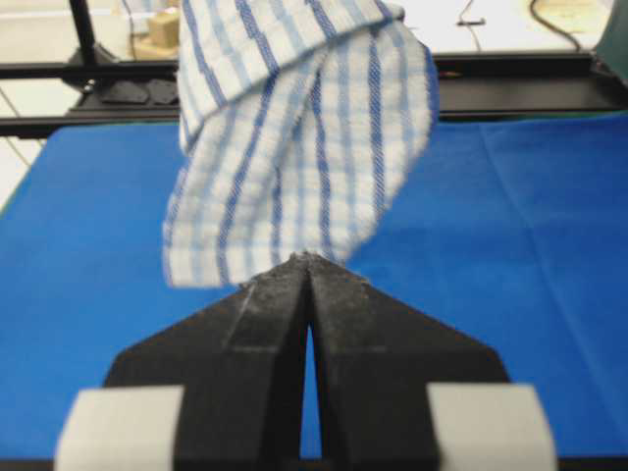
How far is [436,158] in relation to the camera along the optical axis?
26.83 inches

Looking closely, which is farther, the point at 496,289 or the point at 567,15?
the point at 567,15

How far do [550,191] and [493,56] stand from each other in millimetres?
312

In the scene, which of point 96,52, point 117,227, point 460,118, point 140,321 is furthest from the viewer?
point 96,52

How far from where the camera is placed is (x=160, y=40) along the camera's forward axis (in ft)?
9.543

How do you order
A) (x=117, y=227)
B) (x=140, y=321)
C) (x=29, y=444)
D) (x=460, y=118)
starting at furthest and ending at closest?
1. (x=460, y=118)
2. (x=117, y=227)
3. (x=140, y=321)
4. (x=29, y=444)

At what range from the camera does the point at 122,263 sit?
22.16 inches

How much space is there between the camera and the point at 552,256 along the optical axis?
55.1cm

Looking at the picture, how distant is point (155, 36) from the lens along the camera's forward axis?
2.908 metres

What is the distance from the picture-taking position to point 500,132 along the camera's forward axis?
719 millimetres

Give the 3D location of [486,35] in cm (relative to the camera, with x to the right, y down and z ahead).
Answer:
(29.4, -35.0, 106.2)

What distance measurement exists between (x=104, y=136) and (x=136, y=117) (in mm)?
63

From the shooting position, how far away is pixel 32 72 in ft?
2.963

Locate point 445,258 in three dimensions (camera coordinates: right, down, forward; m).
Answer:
(0.118, 0.011, 0.553)

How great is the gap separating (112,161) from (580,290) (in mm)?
490

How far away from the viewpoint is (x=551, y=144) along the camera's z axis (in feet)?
2.284

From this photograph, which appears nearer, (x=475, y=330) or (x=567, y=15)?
(x=475, y=330)

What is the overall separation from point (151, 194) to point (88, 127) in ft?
0.602

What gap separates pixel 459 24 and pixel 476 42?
3.76 inches

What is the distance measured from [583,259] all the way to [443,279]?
0.410ft

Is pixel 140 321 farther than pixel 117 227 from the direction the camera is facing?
No

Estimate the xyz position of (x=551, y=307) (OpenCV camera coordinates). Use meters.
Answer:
(0.191, 0.049, 0.503)

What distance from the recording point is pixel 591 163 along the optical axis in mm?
665
